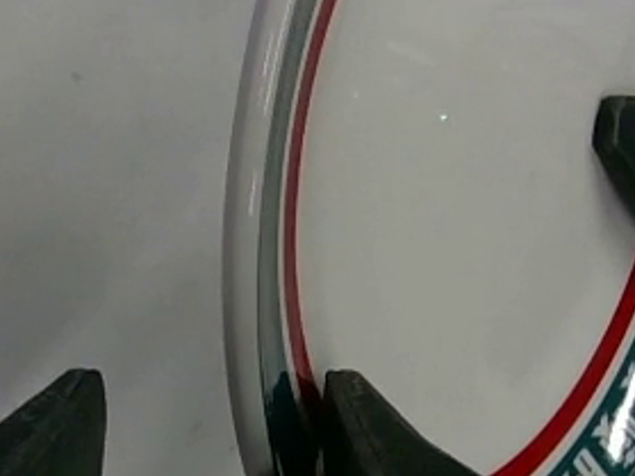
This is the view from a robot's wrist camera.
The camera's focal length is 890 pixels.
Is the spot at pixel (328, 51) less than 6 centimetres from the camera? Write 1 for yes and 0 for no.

0

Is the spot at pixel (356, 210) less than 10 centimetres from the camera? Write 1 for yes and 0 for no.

0

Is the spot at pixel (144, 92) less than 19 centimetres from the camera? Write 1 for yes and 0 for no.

0

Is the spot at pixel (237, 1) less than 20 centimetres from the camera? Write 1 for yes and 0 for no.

0

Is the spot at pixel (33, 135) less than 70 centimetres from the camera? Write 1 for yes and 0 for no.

1

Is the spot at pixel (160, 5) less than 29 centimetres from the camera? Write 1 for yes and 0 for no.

0

